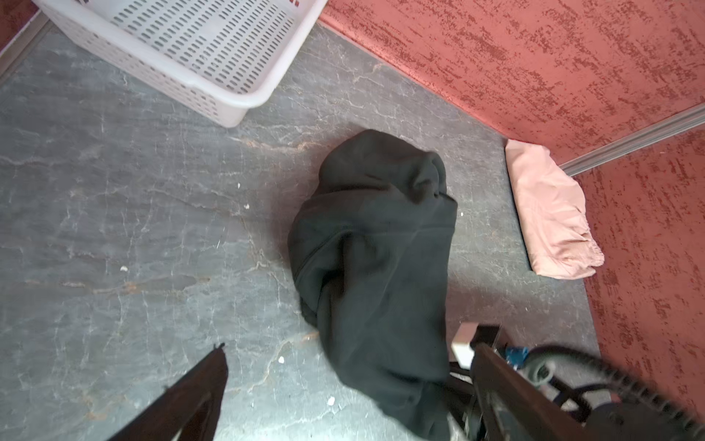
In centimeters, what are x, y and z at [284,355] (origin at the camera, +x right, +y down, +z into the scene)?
(-7.9, 15.3, 29.8)

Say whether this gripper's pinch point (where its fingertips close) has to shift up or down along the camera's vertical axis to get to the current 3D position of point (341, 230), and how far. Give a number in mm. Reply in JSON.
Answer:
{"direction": "up", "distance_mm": 39}

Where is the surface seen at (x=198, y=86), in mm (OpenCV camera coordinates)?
(-144, -118, 237)

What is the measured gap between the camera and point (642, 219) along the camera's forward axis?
649 mm

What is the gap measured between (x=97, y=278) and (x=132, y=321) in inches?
2.03

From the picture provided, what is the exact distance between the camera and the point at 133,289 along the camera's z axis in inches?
9.99

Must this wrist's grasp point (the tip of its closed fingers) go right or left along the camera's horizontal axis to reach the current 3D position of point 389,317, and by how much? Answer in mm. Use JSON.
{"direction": "right", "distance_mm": 46}

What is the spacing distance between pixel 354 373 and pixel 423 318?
99mm

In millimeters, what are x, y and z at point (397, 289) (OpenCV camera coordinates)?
(55, 75, 283)

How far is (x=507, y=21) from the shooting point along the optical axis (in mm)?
484

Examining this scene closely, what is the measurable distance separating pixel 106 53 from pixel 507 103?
0.783 metres

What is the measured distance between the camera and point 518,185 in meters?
0.616

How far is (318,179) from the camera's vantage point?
39.0cm

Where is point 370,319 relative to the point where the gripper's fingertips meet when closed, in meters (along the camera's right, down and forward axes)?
(0.023, 0.053, 0.180)

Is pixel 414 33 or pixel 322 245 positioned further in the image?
pixel 414 33

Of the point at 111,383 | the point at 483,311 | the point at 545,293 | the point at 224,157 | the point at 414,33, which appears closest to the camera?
the point at 111,383

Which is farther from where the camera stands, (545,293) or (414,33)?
(545,293)

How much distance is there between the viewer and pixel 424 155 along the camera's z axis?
0.283 meters

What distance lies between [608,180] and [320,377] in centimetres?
95.5

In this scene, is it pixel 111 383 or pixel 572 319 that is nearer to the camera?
pixel 111 383

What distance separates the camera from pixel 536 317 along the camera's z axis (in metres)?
0.534

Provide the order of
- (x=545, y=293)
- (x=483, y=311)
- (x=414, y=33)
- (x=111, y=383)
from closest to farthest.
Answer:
(x=111, y=383), (x=483, y=311), (x=414, y=33), (x=545, y=293)

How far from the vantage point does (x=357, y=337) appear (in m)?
0.275

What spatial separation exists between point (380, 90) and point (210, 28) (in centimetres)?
31.2

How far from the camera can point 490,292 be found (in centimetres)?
49.3

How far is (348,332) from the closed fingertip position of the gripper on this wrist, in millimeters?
188
